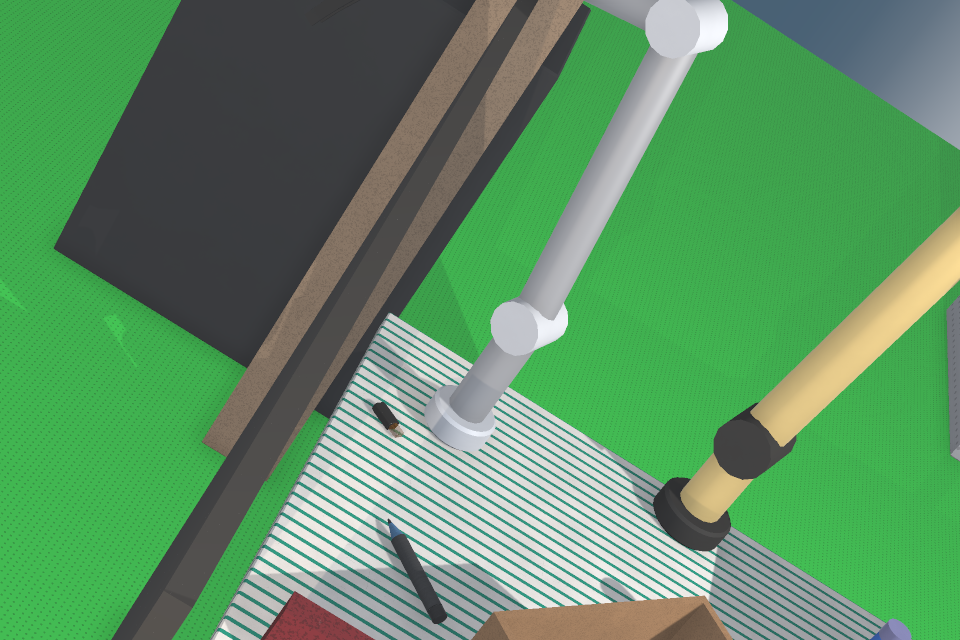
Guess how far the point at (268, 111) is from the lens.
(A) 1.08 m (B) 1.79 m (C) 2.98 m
(C)
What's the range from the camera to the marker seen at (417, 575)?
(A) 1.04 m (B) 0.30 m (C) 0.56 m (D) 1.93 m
(D)
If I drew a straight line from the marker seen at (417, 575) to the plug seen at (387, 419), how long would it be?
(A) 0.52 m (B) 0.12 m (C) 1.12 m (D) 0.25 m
(D)
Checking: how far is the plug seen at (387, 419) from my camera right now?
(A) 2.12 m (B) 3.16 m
(A)
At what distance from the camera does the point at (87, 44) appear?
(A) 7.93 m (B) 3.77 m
(B)
